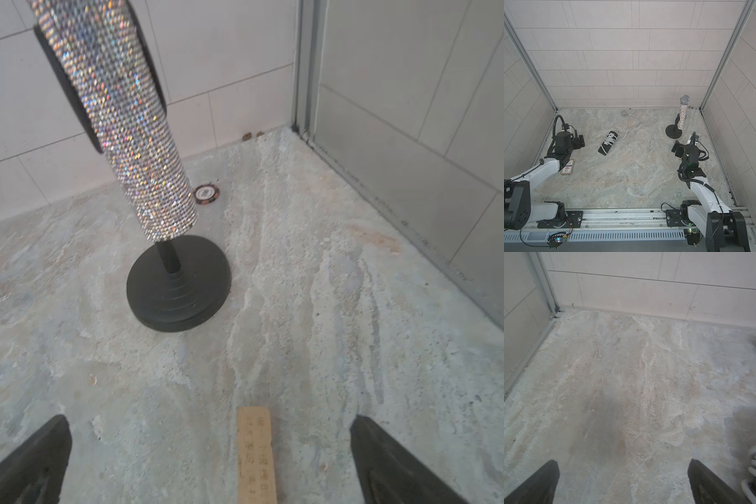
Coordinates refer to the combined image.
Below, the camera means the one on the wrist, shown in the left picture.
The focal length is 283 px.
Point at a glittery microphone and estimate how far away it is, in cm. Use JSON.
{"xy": [123, 108], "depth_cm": 13.2}
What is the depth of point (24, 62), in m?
0.358
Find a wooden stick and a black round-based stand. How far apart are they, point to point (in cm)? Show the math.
Wooden stick: pixel (255, 453), depth ≈ 19.3 cm
Black round-based stand: pixel (179, 283), depth ≈ 28.5 cm
Difference across the image ≈ 12.0 cm
Depth difference = 28.5 - 19.3 = 9.2 cm
Distance = sqrt(difference across the image^2 + depth difference^2) = sqrt(12.0^2 + 9.2^2) = 15.1 cm
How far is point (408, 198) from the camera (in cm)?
34.6
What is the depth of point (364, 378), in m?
0.220
